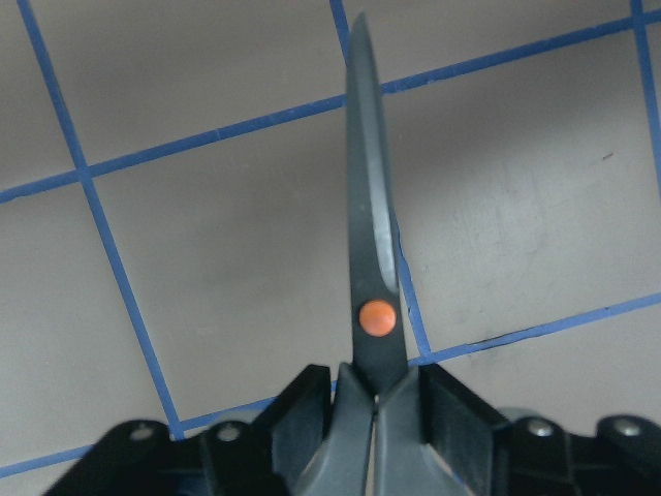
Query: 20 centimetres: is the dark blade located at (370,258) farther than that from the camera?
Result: no
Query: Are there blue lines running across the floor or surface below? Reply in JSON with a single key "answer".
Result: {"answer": "yes"}
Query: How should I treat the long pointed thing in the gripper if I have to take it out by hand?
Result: Keep fingers off its tip and edges
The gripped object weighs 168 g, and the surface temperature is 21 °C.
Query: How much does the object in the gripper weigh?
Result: The object in the gripper weighs 168 g.
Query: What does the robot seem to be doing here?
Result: Holding a pointed, blade-like object
